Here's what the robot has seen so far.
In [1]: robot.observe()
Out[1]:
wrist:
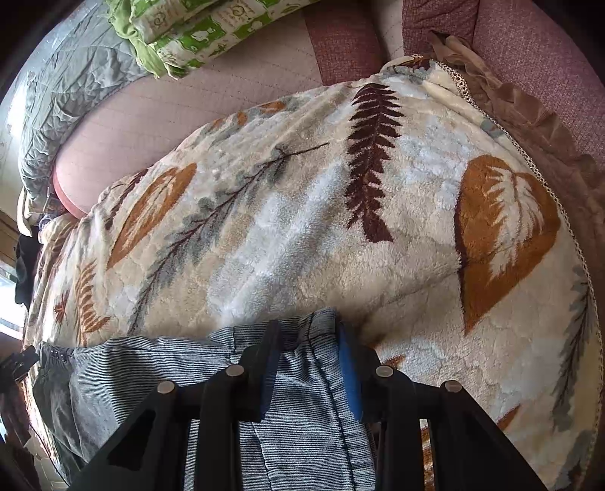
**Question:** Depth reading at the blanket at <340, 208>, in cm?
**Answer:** 15.8 centimetres

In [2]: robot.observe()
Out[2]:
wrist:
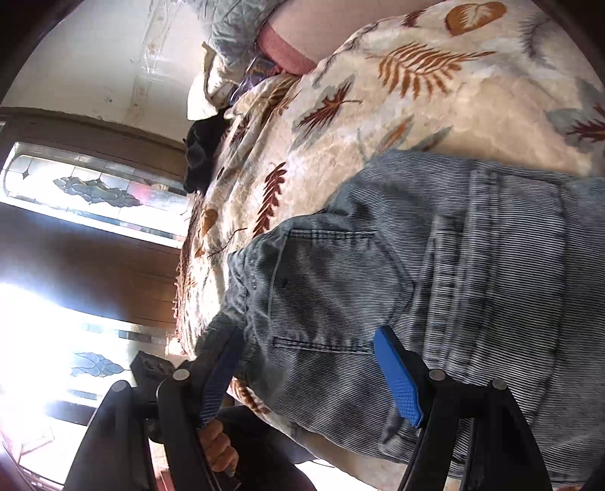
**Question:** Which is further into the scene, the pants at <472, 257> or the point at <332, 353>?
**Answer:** The point at <332, 353>

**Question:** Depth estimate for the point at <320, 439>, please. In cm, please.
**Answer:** 19.1 centimetres

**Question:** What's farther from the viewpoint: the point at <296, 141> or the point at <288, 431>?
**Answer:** The point at <296, 141>

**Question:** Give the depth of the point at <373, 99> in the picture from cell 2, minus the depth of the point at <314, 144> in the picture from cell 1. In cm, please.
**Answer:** 4.1 centimetres

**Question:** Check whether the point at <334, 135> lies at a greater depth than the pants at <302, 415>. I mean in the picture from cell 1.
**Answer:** Yes

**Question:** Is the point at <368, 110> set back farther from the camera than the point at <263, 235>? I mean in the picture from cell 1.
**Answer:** Yes

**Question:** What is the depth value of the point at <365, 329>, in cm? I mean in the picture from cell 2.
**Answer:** 16.5 centimetres

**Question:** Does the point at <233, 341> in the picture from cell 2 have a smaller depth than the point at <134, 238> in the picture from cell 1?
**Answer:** Yes

